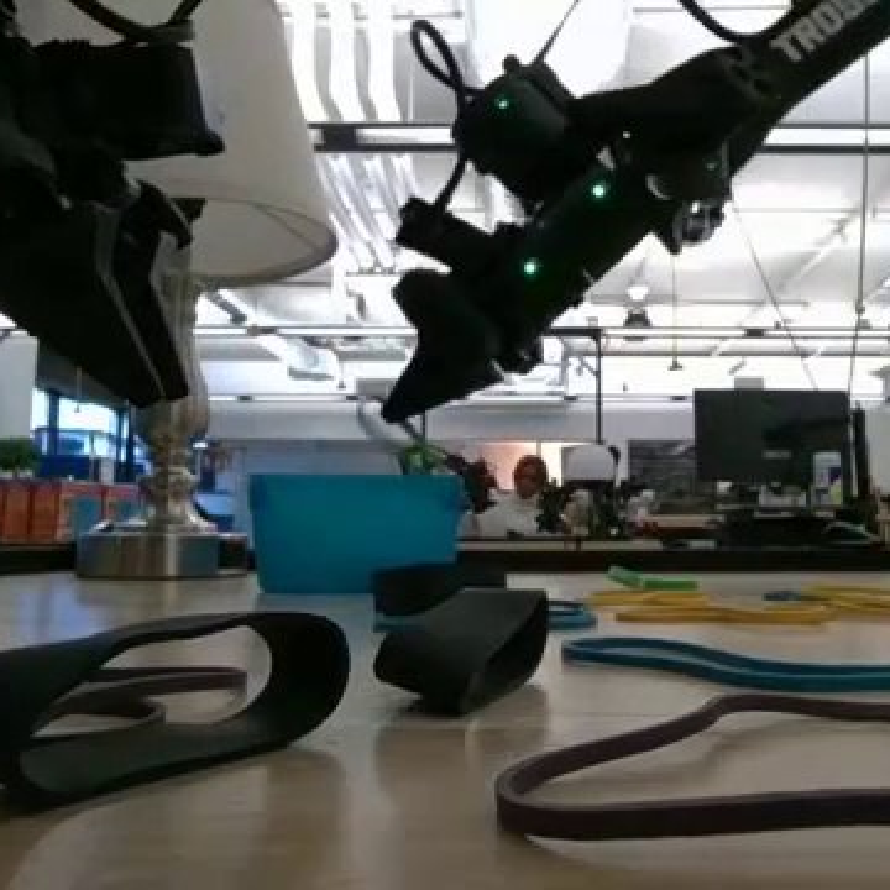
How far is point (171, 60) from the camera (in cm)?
31.1
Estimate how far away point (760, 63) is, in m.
0.46
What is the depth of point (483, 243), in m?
0.48
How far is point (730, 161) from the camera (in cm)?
48.8
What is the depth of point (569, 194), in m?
0.47
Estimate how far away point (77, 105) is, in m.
0.31
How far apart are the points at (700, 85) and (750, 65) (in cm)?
3.5
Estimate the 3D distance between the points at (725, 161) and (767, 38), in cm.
6.9
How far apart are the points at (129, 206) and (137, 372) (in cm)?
11.3
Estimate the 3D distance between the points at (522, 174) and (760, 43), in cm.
15.2
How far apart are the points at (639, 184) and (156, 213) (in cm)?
25.9
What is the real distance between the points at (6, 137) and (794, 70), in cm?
38.9
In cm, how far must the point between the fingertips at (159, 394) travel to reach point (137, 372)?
2.4
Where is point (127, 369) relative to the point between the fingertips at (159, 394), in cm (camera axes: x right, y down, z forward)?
-0.2, -0.8, -2.4
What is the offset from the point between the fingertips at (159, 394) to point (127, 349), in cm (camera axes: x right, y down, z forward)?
-0.1, -1.6, -2.7
